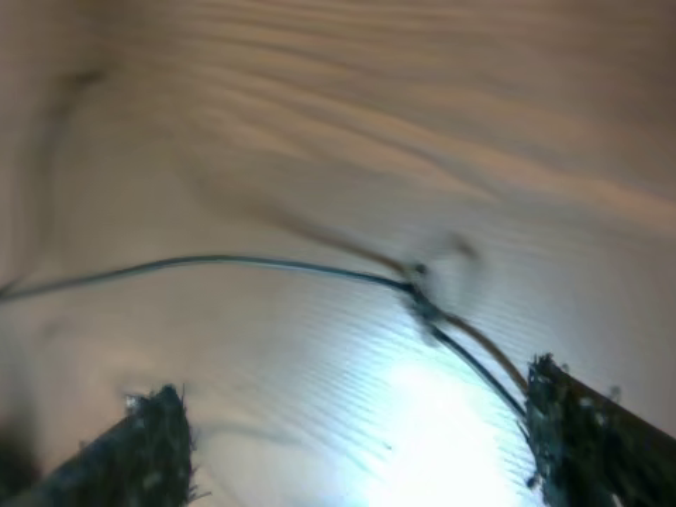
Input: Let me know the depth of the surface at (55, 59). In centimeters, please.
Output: 37.7 cm
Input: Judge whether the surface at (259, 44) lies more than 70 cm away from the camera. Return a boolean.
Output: false
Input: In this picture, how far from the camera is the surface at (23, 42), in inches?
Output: 15.7 in
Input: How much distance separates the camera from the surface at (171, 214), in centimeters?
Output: 32.9 cm
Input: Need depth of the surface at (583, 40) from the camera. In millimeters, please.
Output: 191 mm
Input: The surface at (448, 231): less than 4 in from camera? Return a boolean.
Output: false
